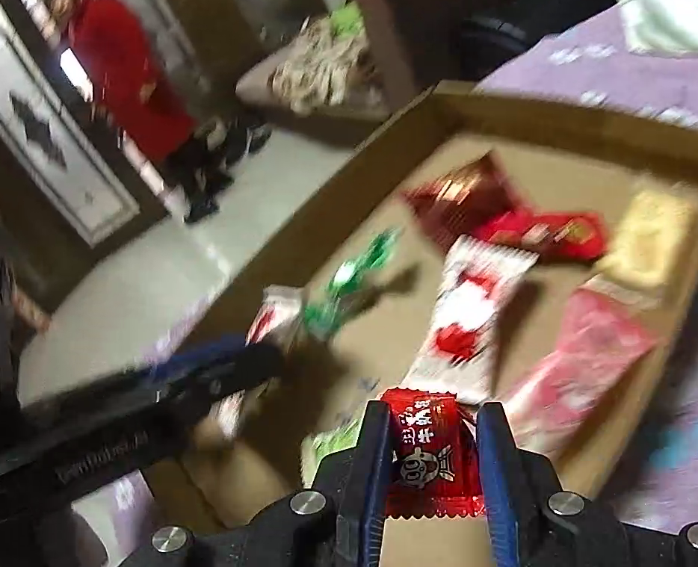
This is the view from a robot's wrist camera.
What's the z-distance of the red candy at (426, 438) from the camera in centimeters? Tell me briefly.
In this image, the depth of the red candy at (426, 438) is roughly 11 centimeters.

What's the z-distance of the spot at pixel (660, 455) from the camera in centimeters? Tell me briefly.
In this image, the depth of the spot at pixel (660, 455) is roughly 13 centimeters.

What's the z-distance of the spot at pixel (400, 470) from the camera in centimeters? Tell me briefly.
In this image, the depth of the spot at pixel (400, 470) is roughly 11 centimeters.

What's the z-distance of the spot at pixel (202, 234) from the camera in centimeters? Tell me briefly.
In this image, the depth of the spot at pixel (202, 234) is roughly 231 centimeters.

